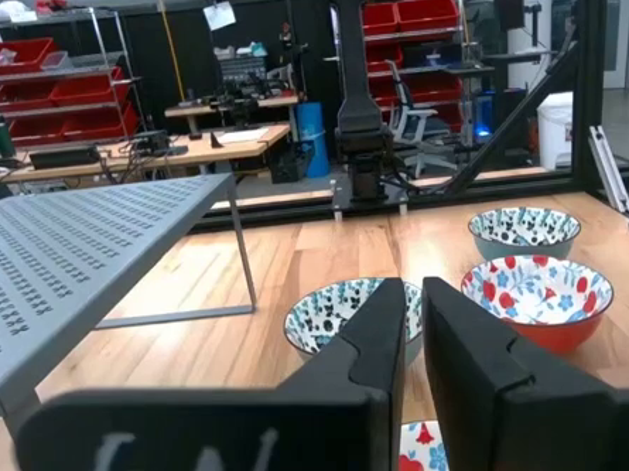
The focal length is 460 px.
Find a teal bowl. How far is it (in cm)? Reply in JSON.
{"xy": [513, 231], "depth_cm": 53.9}
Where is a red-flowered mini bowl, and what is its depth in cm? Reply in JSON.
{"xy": [544, 293], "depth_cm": 42.5}
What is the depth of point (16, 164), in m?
2.208
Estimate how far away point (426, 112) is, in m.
3.944
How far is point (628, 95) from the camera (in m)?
4.315
